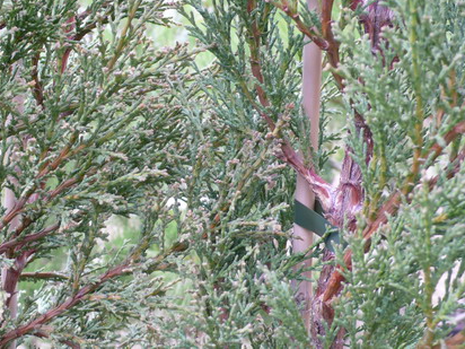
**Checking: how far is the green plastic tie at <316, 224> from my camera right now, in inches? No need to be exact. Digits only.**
22

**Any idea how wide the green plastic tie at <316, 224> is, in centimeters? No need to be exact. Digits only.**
1

